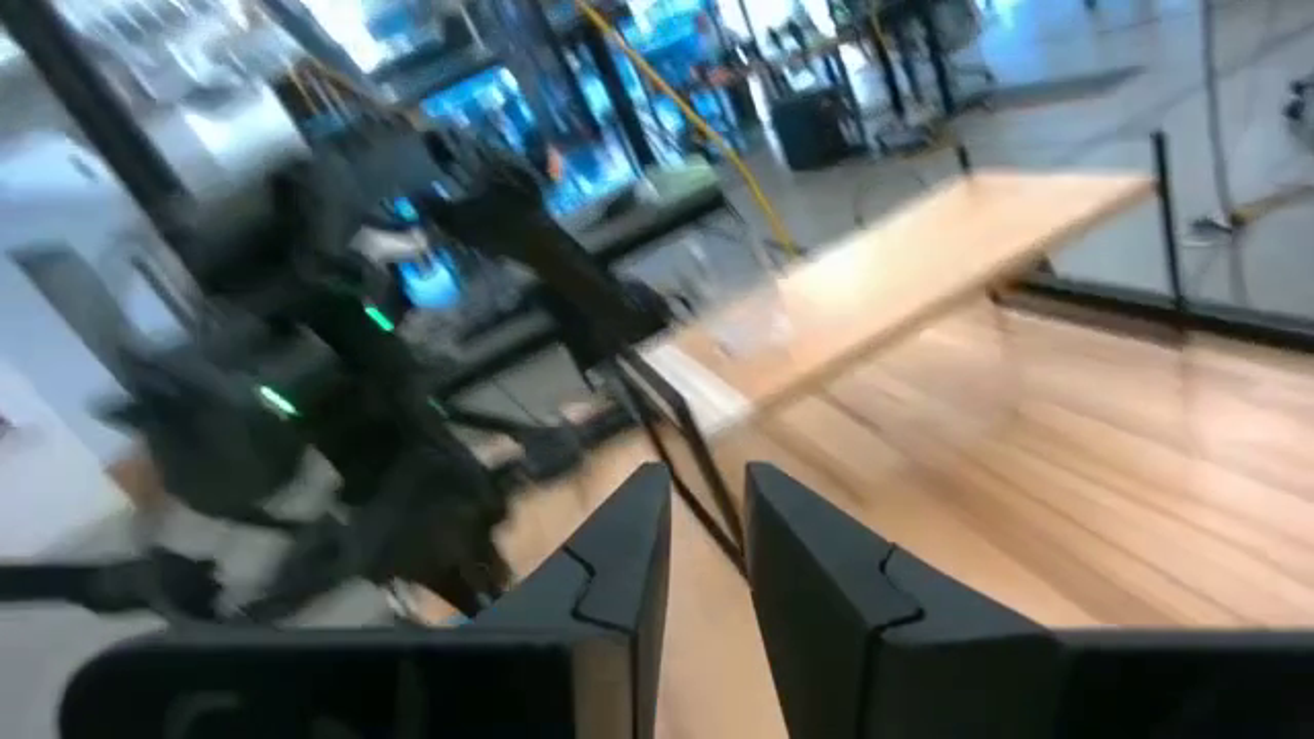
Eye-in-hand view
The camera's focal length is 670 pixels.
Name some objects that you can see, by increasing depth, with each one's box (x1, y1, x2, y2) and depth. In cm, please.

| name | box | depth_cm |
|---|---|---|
| wooden board | [503, 306, 1314, 739] | 47.8 |
| wooden board | [647, 172, 1152, 413] | 53.3 |
| black bin | [772, 88, 850, 170] | 430.7 |

